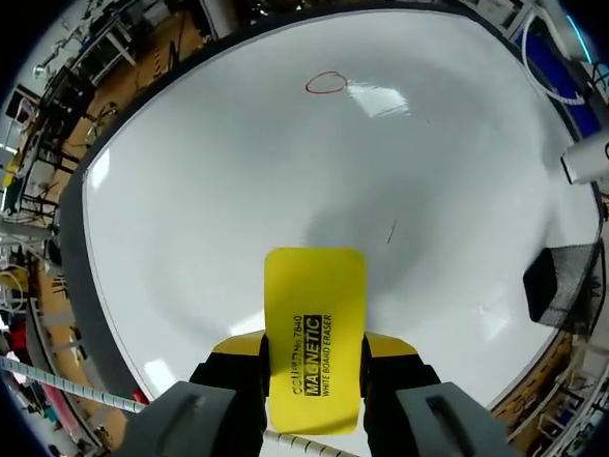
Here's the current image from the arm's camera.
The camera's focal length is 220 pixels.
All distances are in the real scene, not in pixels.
direct distance pixel (368,205)–pixel (357,208):
0.9 centimetres
measured depth of pixel (265,135):
18.6 centimetres
pixel (192,102) z-depth:
20.5 centimetres
